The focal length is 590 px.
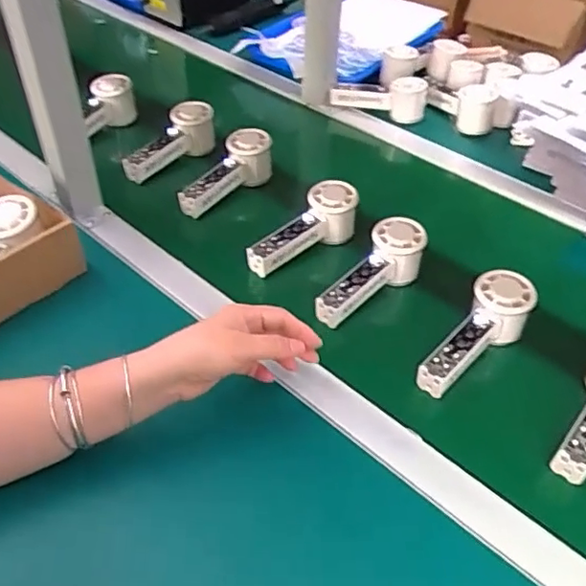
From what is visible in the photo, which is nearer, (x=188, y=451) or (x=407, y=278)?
(x=188, y=451)

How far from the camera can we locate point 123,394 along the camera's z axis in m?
0.458

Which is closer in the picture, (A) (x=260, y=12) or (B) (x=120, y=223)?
(B) (x=120, y=223)

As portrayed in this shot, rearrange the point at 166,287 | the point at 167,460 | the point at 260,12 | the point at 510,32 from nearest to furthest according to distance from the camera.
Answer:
the point at 167,460 < the point at 166,287 < the point at 260,12 < the point at 510,32

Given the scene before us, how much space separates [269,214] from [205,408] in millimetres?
346

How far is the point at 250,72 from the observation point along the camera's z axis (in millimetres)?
1049

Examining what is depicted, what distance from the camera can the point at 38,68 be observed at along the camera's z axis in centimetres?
62.4

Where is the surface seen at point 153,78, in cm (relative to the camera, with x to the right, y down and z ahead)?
(-27.7, -42.5, 118.0)

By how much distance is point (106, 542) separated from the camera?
46.6 cm

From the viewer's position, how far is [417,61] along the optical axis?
100.7cm

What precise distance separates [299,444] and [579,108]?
626mm

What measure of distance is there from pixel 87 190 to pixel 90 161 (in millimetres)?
35

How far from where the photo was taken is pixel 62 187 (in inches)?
27.99

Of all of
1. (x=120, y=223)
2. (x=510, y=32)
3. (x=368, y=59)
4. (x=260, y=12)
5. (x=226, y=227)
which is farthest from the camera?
(x=510, y=32)

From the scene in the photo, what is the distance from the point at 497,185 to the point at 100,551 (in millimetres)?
669

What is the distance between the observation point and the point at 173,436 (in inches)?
20.11

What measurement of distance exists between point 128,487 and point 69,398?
9.0 cm

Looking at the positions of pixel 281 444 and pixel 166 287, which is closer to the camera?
pixel 281 444

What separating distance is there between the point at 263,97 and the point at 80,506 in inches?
30.32

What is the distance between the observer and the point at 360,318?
700 millimetres

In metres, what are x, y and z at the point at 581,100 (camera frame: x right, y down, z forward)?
(0.399, -0.267, 0.822)

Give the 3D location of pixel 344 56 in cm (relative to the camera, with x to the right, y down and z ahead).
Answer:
(9.0, -41.5, 104.2)

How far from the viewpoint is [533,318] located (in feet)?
1.948
